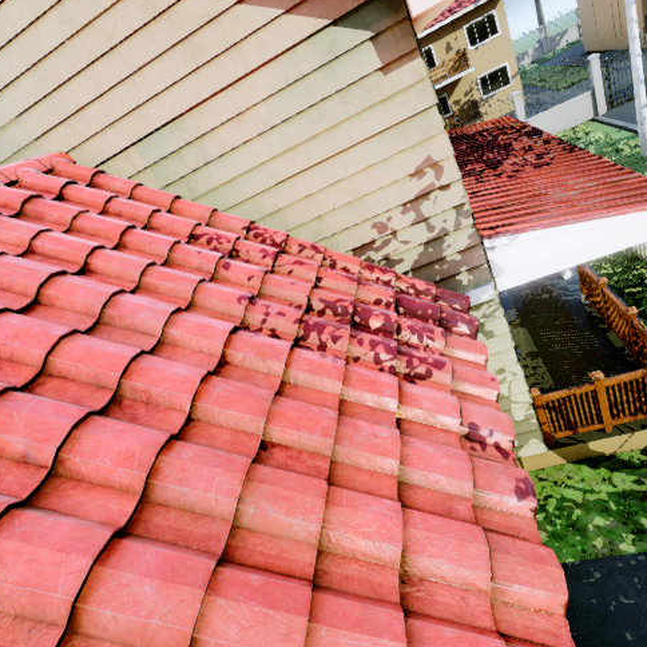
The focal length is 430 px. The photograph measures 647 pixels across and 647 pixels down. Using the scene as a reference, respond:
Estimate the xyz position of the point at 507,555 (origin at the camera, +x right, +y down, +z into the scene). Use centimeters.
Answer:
(97, 122, 218)

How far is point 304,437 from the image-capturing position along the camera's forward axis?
2.49 m

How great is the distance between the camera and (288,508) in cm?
206

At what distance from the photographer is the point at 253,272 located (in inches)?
152

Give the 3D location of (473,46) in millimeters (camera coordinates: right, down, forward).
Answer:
(9627, -17612, 27582)

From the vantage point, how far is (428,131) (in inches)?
167

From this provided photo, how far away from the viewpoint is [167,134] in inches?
181

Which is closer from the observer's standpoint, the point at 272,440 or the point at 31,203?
the point at 272,440

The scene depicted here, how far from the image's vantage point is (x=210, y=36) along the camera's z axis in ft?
13.5

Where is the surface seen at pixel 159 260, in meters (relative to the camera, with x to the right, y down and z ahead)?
(-1.39, -0.53, 3.72)

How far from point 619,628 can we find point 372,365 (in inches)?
166

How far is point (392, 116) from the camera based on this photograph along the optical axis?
422cm

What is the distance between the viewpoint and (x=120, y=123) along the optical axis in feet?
15.1

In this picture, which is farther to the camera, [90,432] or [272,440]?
[272,440]

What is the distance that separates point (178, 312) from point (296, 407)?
1157mm

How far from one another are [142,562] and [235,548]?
0.41m

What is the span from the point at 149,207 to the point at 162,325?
1.86 meters

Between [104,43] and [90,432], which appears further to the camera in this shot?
[104,43]

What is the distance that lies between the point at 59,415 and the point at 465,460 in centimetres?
229

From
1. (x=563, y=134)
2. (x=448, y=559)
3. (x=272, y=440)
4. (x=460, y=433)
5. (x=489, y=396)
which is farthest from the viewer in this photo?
(x=563, y=134)

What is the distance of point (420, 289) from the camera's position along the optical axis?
15.5 feet

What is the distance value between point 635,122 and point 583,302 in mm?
13593

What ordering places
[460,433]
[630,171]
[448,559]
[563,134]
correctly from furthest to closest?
[563,134] > [630,171] > [460,433] > [448,559]
